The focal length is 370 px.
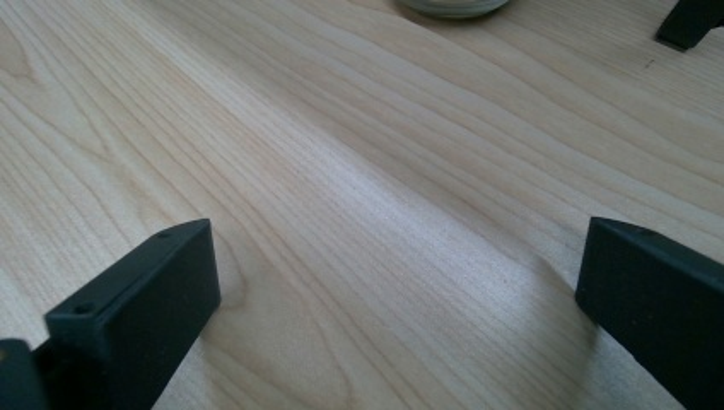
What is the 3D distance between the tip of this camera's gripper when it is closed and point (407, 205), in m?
0.014

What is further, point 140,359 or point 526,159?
point 526,159

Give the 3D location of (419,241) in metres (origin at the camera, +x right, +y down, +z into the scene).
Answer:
(0.018, 0.012, 0.117)

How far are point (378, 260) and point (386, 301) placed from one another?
0.042 feet

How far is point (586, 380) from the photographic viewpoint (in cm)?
9.9

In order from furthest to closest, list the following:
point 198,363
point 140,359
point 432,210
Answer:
point 432,210 > point 198,363 > point 140,359

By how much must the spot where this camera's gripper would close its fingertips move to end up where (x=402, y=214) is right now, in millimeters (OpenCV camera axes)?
(4, -3, 9)

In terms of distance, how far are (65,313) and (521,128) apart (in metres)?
0.139

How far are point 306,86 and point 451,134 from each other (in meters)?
0.059

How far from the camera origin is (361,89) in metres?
0.146

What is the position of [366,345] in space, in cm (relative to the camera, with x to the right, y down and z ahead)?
(0.1, 3.9, 10.3)

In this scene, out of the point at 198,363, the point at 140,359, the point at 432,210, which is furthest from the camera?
the point at 432,210

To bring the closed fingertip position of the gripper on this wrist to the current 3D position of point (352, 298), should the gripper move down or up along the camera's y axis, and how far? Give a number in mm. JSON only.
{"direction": "down", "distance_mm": 21}

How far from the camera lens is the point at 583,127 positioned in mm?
138

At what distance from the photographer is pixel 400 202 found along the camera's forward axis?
123mm

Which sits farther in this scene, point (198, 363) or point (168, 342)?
point (198, 363)

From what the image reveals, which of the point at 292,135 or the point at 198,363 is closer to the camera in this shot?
the point at 198,363

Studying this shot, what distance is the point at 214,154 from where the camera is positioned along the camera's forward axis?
0.431 ft

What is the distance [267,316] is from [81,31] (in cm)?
15.3

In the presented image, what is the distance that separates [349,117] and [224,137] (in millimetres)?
46

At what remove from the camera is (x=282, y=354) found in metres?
0.102

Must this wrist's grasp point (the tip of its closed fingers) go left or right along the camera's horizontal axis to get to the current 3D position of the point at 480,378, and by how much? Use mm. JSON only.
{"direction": "right", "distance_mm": 23}

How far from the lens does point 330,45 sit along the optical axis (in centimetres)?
15.7

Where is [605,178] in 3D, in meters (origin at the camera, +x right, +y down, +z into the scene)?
(0.085, -0.009, 0.128)

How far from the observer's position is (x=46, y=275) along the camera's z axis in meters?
0.111

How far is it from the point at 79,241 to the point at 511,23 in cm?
18.8

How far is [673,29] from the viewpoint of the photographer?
152 mm
